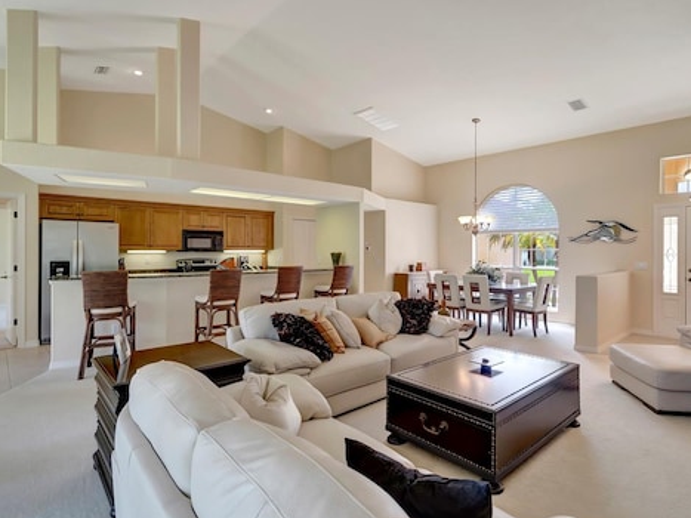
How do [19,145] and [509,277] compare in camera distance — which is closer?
[19,145]

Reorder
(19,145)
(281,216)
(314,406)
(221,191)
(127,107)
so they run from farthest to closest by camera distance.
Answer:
(281,216)
(127,107)
(221,191)
(19,145)
(314,406)

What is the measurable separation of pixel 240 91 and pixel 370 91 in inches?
90.4

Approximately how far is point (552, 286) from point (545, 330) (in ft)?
2.61

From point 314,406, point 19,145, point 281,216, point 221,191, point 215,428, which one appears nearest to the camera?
point 215,428

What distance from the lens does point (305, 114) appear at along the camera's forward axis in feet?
23.8

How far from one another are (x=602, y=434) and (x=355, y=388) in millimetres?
1869

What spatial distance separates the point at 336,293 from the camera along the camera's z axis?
6.39m

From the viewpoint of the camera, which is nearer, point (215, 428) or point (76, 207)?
point (215, 428)

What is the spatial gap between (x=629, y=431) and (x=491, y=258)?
218 inches

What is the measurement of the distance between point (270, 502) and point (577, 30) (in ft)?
16.2

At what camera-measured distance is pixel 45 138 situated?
5554mm

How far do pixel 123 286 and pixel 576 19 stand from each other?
18.0ft

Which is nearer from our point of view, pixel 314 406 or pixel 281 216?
pixel 314 406

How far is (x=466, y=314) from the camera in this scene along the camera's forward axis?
6772mm

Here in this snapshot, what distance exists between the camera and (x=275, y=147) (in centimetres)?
828

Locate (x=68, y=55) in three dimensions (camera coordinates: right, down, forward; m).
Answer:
(-3.55, -2.64, 5.43)

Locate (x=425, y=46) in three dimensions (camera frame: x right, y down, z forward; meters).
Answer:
(0.97, -2.52, 4.61)

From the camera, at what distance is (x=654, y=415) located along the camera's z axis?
305cm

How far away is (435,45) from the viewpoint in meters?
4.54

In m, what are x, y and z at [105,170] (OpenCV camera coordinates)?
(-2.61, -0.97, 4.59)

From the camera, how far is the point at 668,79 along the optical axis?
4.55 metres

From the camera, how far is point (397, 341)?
3821mm
